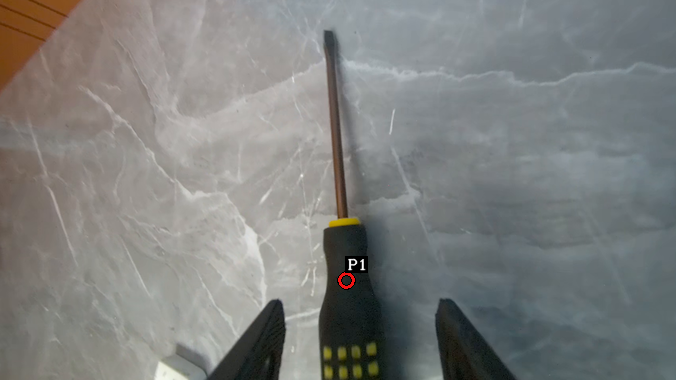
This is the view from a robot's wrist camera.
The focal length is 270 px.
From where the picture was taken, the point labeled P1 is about 10.9 cm away.
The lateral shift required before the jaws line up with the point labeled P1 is 0.4 cm to the left.
